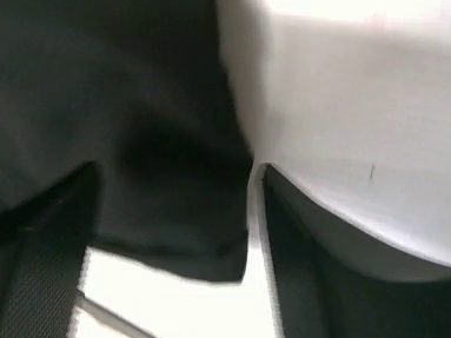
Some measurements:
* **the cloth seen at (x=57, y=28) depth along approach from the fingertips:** 1.7 in.
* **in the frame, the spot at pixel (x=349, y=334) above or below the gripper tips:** Below.
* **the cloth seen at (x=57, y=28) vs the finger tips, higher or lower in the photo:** Higher.
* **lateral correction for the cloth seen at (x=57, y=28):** Left.
